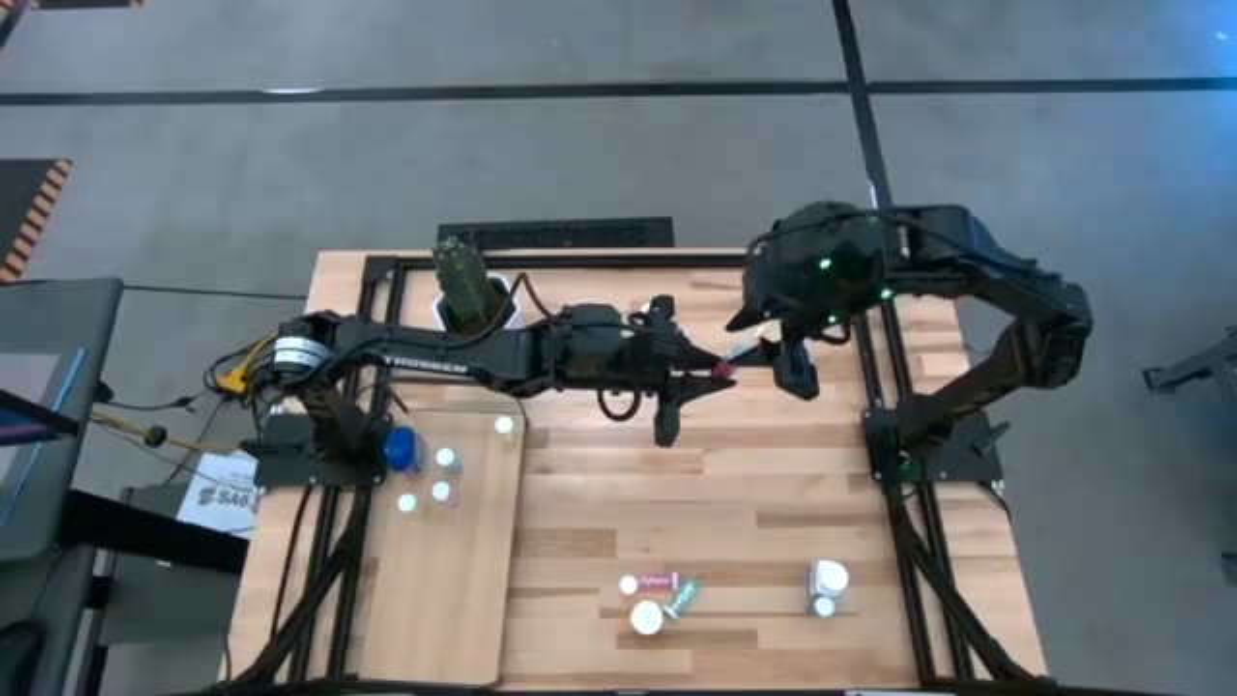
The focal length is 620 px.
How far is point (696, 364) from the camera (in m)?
0.761
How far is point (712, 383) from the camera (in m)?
0.738
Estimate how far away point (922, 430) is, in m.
0.880
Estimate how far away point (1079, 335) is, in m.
0.614
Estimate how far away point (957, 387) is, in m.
0.815
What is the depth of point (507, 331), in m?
0.712
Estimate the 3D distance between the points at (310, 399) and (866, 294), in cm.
65.9
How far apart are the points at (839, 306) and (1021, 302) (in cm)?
16.7
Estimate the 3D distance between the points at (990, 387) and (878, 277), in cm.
30.7
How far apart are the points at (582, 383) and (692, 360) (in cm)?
13.9
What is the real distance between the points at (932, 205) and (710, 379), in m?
0.300
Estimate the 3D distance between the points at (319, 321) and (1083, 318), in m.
0.802
